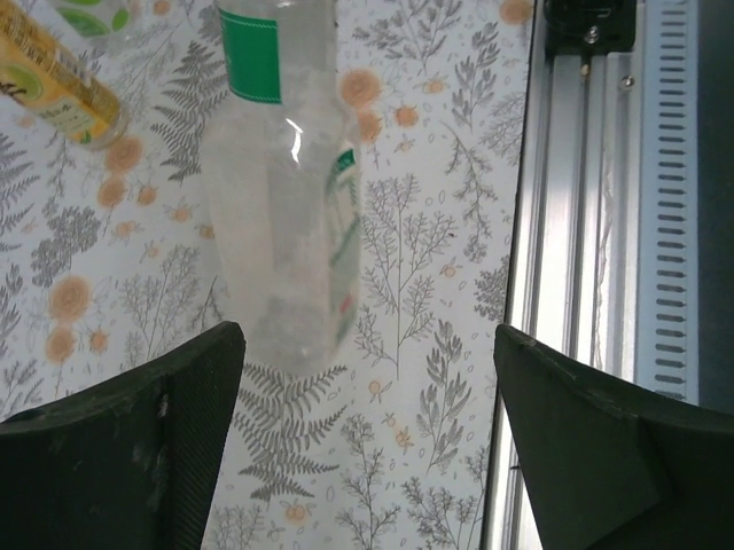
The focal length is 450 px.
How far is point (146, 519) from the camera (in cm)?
8.9
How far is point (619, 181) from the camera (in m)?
0.352
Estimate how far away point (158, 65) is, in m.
0.459
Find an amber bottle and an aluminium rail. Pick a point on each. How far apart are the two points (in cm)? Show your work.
Amber bottle: pixel (57, 75), depth ~ 36.5 cm
Aluminium rail: pixel (585, 172), depth ~ 35.9 cm
Gap in the image plane ~ 43.7 cm
Depth gap = 36.5 - 35.9 = 0.6 cm
Total distance = sqrt(gap in the image plane**2 + depth gap**2) = sqrt(43.7**2 + 0.6**2) = 43.7 cm
